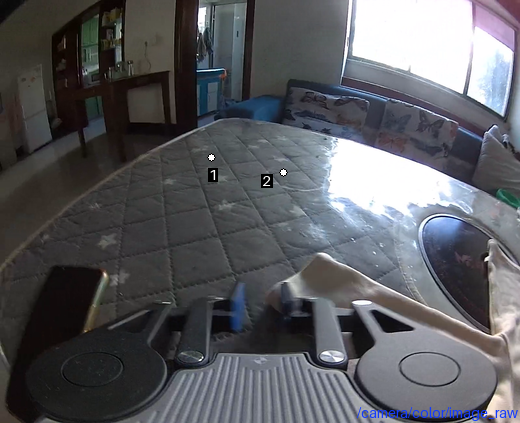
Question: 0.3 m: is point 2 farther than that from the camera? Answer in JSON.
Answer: {"estimate": true}

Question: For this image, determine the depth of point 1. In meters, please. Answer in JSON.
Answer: {"estimate_m": 0.402}

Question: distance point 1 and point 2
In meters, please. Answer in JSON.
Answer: {"estimate_m": 0.131}

